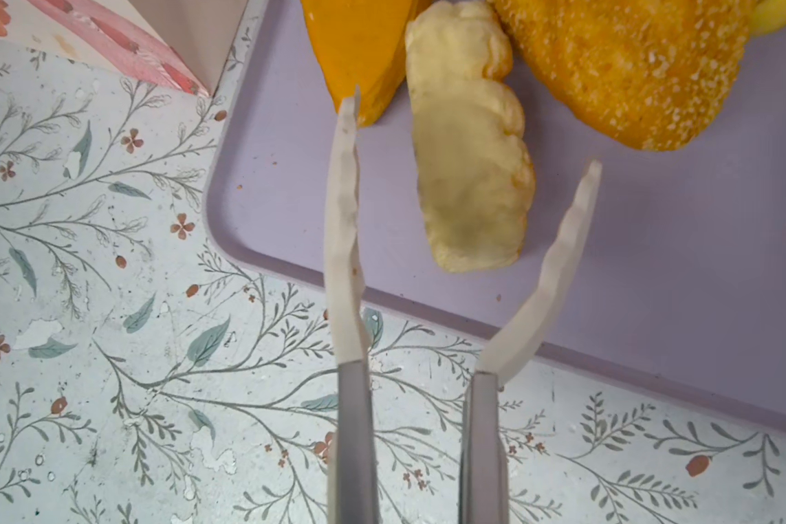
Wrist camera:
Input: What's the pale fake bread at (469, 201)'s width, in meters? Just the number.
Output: 0.050
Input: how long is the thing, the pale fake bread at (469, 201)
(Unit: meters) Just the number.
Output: 0.109
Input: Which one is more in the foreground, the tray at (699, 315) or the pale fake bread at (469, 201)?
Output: pale fake bread
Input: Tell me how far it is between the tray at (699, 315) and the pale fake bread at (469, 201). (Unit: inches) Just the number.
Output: 4.9
